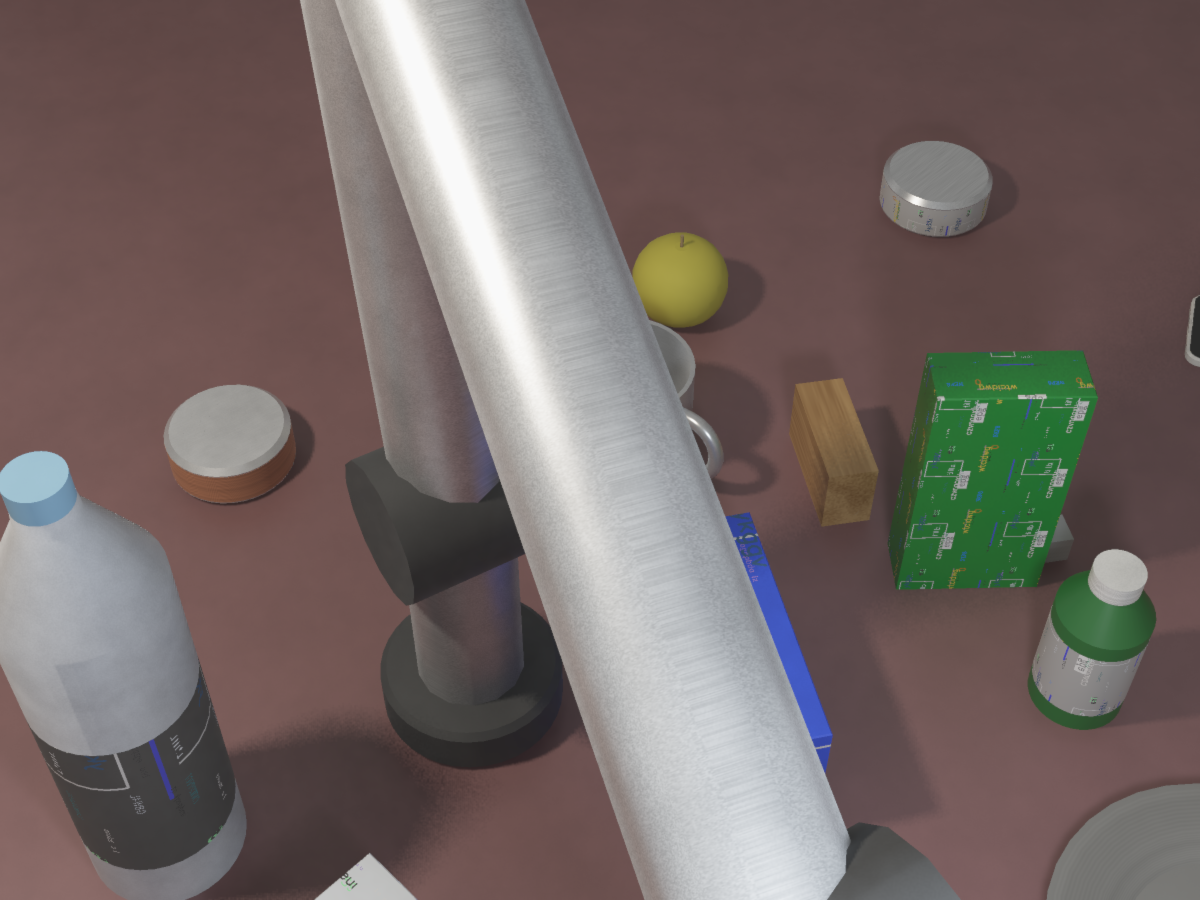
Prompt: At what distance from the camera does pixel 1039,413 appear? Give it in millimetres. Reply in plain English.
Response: Somewhere near 950 millimeters.

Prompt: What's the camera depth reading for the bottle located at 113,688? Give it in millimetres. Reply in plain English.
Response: It's about 774 millimeters away.

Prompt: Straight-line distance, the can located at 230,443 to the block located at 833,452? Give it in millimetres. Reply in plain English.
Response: About 400 millimeters, straight-line.

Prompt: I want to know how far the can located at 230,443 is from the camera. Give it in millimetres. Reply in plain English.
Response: I'd estimate 1108 millimeters.

